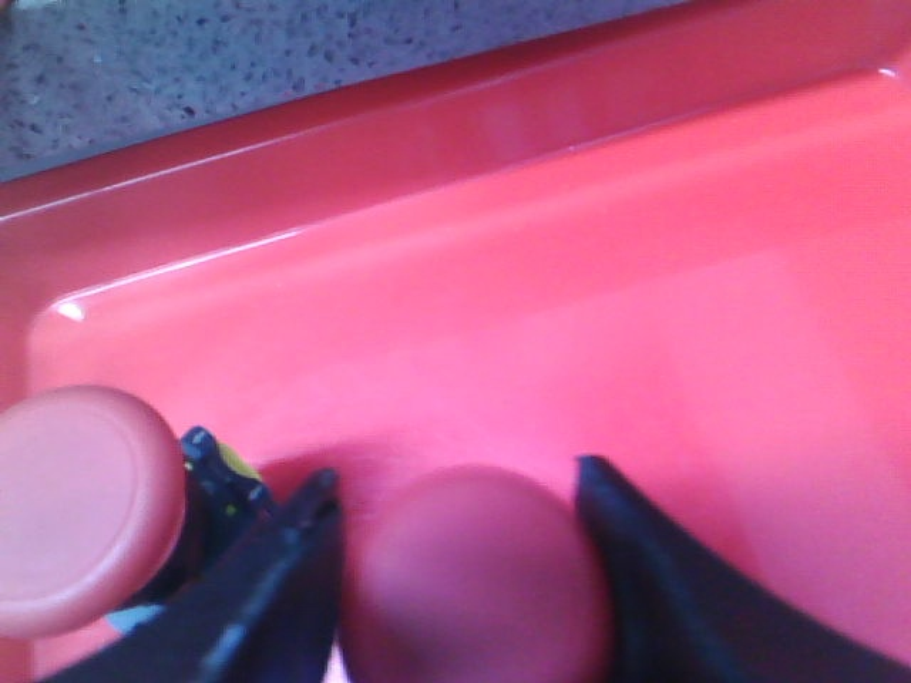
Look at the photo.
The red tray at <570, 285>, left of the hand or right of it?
Right
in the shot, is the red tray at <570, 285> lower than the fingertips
No
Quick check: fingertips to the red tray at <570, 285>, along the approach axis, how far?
About 3.9 inches
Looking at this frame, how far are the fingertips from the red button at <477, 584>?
About 1.0 inches
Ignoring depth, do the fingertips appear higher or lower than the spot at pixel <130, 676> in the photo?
Higher
